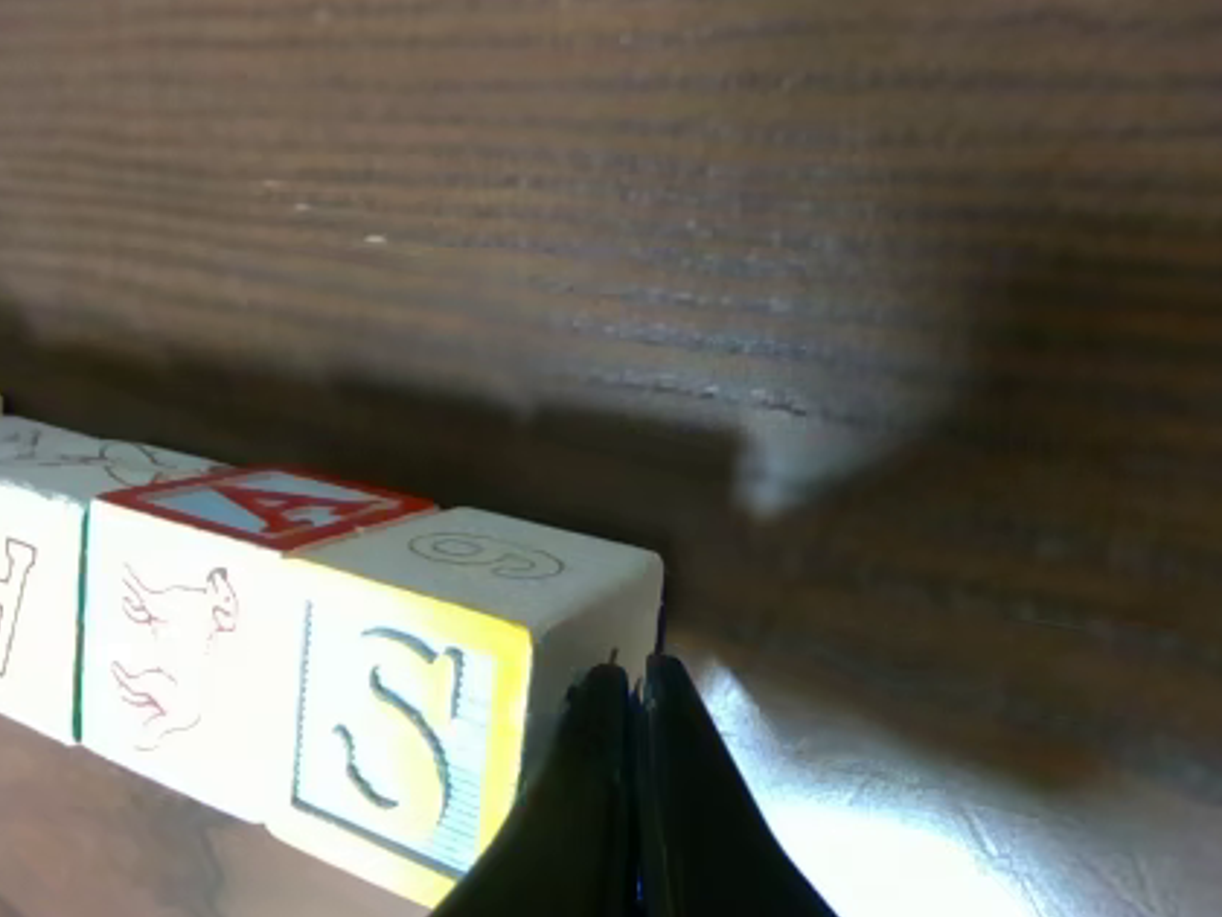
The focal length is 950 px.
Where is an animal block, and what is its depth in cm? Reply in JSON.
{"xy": [190, 636], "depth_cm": 9.8}
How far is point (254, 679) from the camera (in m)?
0.094
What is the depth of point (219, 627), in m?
0.096
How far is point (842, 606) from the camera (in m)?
0.104
